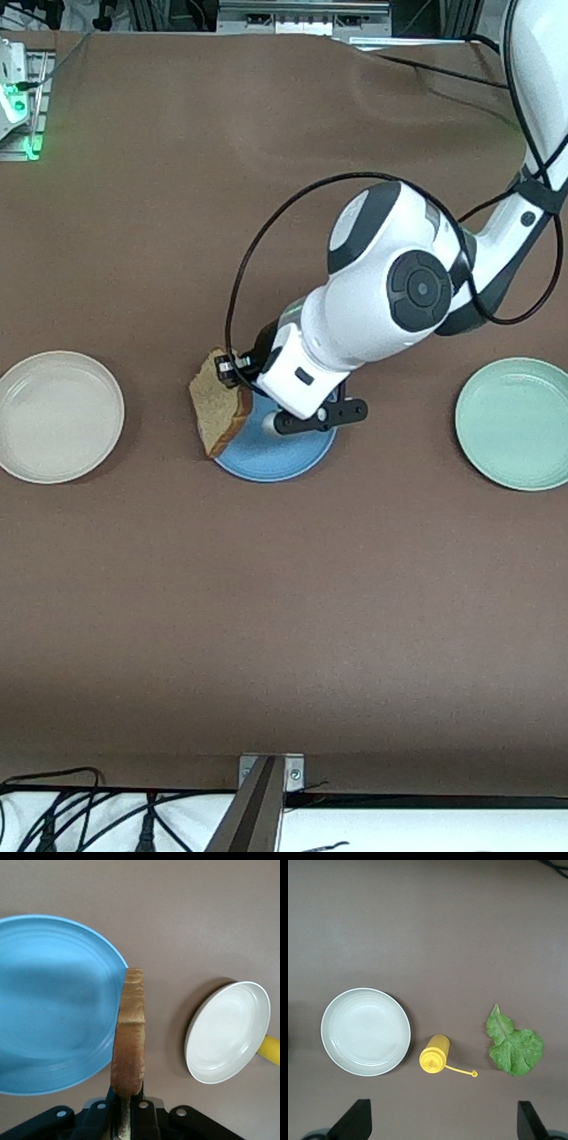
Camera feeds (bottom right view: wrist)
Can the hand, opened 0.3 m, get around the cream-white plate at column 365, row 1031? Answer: yes
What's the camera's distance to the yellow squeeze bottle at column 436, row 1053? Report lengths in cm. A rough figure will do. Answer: It's roughly 43 cm from the lens.
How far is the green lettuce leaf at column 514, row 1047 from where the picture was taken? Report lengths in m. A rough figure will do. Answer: Around 0.56 m.
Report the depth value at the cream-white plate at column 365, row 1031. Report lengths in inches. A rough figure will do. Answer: Close to 22 in.
